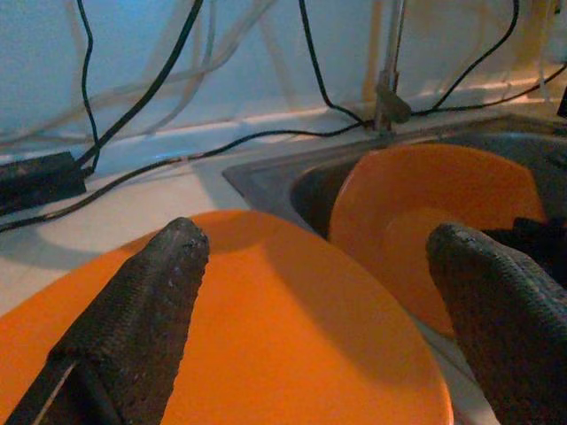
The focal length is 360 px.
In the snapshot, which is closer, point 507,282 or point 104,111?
point 507,282

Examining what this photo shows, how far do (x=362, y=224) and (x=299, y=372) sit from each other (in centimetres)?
23.3

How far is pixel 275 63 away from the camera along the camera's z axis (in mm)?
464

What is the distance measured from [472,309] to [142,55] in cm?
40.1

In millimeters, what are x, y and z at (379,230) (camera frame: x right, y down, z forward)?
(101, 16, 389)

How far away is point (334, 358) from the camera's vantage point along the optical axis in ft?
0.59

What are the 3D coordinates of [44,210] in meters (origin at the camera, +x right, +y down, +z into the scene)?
(-0.234, -0.006, 0.346)

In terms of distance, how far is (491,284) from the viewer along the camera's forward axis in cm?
7.5

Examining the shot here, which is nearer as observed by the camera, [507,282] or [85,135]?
[507,282]

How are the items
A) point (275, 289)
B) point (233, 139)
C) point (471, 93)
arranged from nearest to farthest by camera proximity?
point (275, 289) → point (233, 139) → point (471, 93)

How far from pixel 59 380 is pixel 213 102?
1.430ft

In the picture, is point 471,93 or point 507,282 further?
point 471,93

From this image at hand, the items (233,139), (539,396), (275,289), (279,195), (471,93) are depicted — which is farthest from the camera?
(471,93)

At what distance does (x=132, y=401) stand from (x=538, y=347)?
0.231 feet

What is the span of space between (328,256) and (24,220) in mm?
279

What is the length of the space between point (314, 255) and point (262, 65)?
0.31 meters

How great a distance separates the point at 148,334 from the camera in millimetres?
65

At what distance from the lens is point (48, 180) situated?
35.2cm

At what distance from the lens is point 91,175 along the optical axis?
1.304ft

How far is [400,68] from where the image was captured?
56.5cm

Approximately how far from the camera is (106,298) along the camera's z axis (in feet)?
0.21

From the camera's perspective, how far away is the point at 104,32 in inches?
13.81

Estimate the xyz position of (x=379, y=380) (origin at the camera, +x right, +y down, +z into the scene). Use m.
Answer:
(0.044, 0.076, 0.167)
